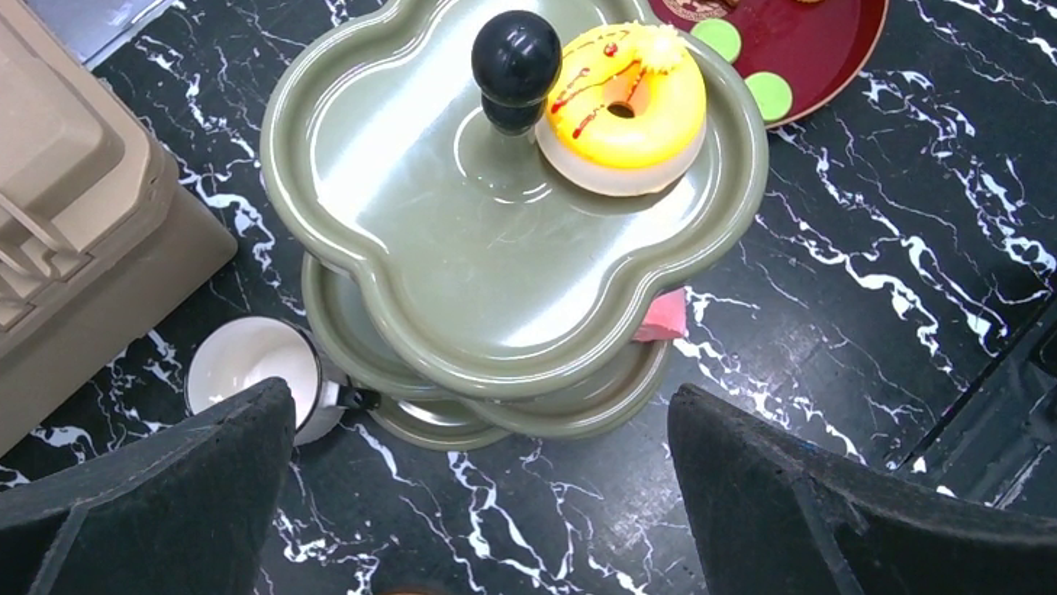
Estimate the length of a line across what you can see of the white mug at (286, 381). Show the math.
Physical span: about 12.7 cm
Opposite edges: (195, 354), (372, 408)
Span in the image = sqrt((372 - 195)^2 + (408 - 354)^2) = 185 px
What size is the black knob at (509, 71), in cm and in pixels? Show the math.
Physical span: about 3.6 cm
Opposite edges: (488, 117), (536, 15)
Span in the image = sqrt((536 - 488)^2 + (117 - 15)^2) = 113 px
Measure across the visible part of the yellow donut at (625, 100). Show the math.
Physical span: about 5.7 cm
Opposite edges: (624, 25), (624, 169)
Span in the image = 169 - 25 = 144 px
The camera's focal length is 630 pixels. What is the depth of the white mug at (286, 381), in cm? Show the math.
Distance from the camera = focal length * physical span / span in the image = 630 * 12.7 / 185 = 43.2 cm
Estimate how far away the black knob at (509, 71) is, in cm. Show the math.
Distance from the camera = focal length * physical span / span in the image = 630 * 3.6 / 113 = 20.1 cm
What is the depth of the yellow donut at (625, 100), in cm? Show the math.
Distance from the camera = focal length * physical span / span in the image = 630 * 5.7 / 144 = 24.9 cm
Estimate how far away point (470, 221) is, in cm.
25.7
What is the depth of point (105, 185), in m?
0.32
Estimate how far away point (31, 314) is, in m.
0.33
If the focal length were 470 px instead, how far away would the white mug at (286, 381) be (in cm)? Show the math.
Distance from the camera = focal length * physical span / span in the image = 470 * 12.7 / 185 = 32.3 cm
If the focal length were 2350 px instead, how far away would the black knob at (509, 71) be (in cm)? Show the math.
Distance from the camera = focal length * physical span / span in the image = 2350 * 3.6 / 113 = 74.9 cm
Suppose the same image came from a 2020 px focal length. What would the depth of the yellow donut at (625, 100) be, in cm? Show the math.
Distance from the camera = focal length * physical span / span in the image = 2020 * 5.7 / 144 = 80.0 cm
